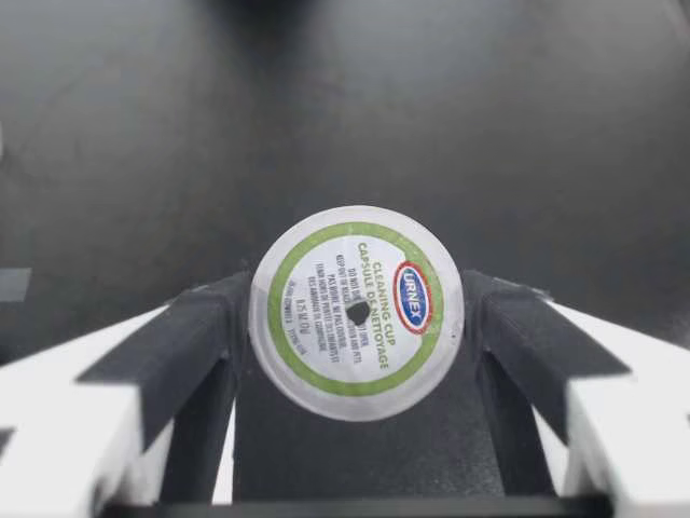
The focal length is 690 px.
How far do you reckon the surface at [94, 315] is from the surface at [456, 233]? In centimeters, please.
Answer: 18.8 centimeters.
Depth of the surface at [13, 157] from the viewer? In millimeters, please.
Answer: 374 millimeters.
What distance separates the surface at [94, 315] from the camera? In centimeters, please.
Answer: 32.7 centimeters.
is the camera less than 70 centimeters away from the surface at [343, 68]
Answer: Yep.
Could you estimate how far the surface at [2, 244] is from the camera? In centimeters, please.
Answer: 34.4 centimeters.
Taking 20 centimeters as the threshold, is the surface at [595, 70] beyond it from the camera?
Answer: Yep.
